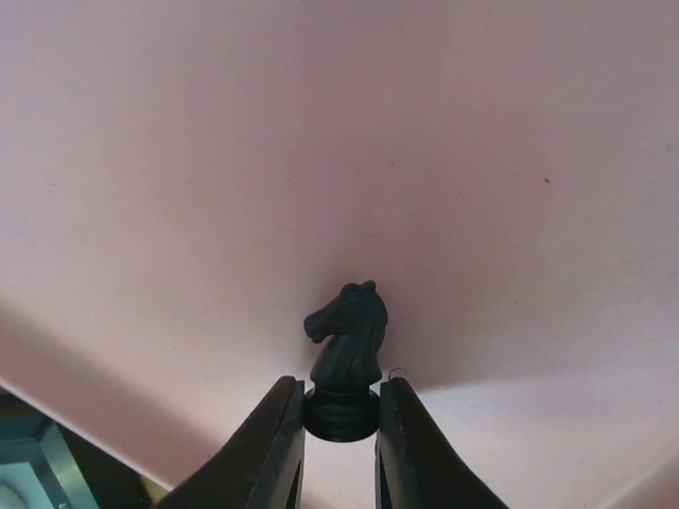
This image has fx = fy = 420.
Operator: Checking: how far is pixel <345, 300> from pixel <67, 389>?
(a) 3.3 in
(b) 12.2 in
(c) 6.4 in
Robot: a
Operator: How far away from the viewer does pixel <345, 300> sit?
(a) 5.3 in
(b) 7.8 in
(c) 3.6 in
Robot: c
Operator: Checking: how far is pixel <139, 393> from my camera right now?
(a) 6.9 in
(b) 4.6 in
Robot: b
